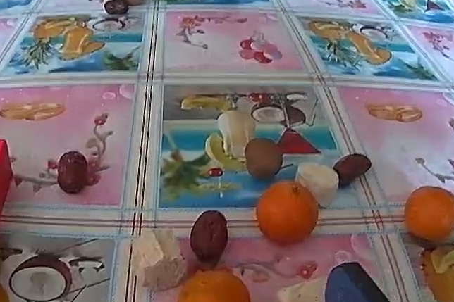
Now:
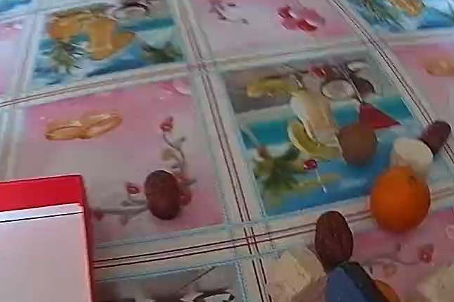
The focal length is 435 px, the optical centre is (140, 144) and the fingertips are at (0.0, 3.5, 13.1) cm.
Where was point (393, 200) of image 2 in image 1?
[275, 211]
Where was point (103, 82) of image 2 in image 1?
[62, 78]
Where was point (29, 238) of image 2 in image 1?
out of view
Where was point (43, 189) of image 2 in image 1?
out of view
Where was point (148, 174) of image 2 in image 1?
[64, 153]
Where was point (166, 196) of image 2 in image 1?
[73, 174]
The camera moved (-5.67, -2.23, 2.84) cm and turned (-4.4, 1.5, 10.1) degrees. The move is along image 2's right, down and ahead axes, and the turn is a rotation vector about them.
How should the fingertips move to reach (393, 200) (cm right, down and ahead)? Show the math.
Same point in image 1: (275, 211)
Lens distortion: too large to triangulate
Depth ≈ 17.9 cm
Right of the camera ≈ 11.9 cm
Down from the camera ≈ 2.7 cm
From the fingertips = (right, down, depth) − fingertips = (11.9, 2.7, 17.9) − (0.0, 3.5, 13.1) = (11.9, -0.8, 4.8) cm
Between the fingers? no
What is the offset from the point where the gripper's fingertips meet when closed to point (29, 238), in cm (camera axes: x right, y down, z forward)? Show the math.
Same point in image 1: out of view, so can't triangulate
Depth ≈ 21.9 cm
Right of the camera ≈ -5.8 cm
Down from the camera ≈ 4.9 cm
From the fingertips = (right, down, depth) − fingertips = (-5.8, 4.9, 21.9) − (0.0, 3.5, 13.1) = (-5.8, 1.4, 8.8) cm
Between the fingers? no
